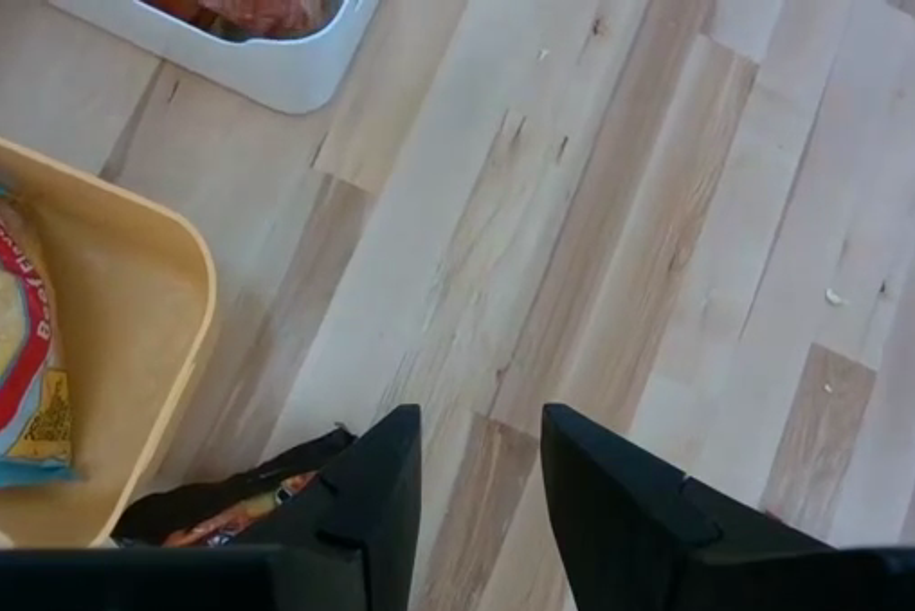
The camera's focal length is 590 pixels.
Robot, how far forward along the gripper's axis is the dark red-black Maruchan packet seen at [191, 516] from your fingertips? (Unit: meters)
0.108 m
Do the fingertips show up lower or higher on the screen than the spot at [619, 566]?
higher
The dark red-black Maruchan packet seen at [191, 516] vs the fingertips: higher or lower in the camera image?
lower
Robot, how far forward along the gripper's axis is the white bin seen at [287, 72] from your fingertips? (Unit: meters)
0.189 m
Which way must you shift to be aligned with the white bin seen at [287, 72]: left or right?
left
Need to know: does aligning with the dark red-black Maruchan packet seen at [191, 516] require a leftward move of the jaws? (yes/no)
yes
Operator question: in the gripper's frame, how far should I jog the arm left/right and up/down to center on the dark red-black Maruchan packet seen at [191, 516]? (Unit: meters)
left 0.110 m; down 0.103 m
